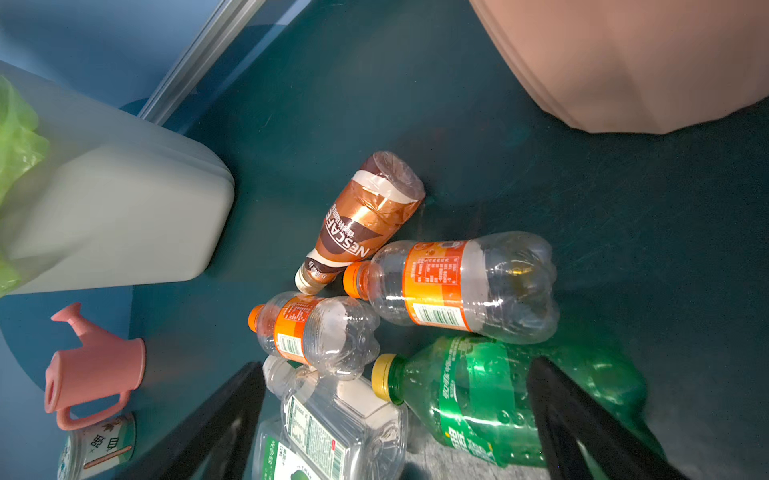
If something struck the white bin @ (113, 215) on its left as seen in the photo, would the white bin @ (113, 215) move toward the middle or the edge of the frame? the middle
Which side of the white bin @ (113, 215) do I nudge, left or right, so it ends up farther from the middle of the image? right
